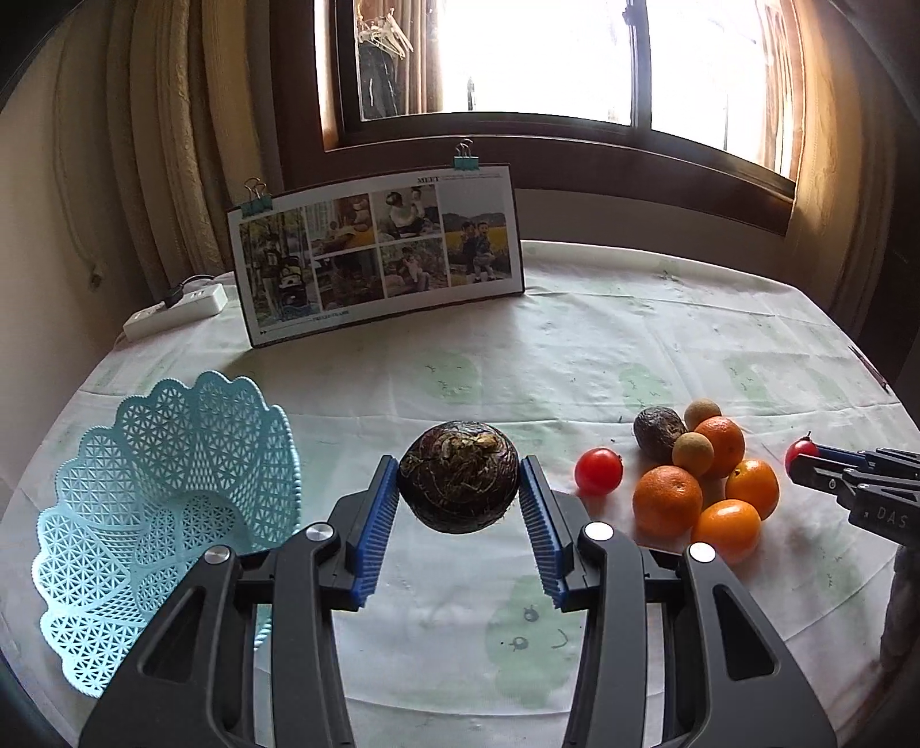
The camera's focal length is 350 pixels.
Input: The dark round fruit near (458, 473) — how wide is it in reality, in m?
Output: 0.040m
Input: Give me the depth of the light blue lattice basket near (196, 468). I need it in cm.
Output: 19.0cm
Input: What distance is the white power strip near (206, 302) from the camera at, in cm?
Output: 38.0cm
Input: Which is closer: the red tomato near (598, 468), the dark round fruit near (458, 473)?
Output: The dark round fruit
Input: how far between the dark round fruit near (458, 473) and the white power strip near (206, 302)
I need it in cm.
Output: 45.0cm
